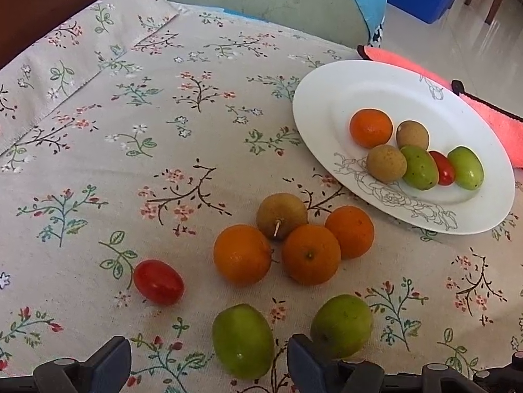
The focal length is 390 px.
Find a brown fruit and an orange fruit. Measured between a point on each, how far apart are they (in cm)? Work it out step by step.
Brown fruit: pixel (282, 212), depth: about 21.5 cm
Orange fruit: pixel (242, 253), depth: about 19.7 cm
Difference across the image: about 3.3 cm
Depth difference = 21.5 - 19.7 = 1.8 cm
Distance = sqrt(difference across the image^2 + depth difference^2) = sqrt(3.3^2 + 1.8^2) = 3.8 cm
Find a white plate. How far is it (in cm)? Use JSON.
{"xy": [331, 93], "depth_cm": 31.4}
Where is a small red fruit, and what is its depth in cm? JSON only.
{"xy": [444, 168], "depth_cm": 25.5}
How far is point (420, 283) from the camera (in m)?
0.222
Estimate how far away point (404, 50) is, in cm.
114.9
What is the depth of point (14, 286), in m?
0.201
